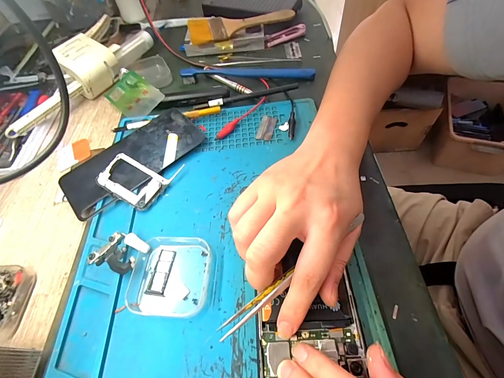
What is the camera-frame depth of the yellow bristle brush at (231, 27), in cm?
39.8
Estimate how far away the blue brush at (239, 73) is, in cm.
36.3
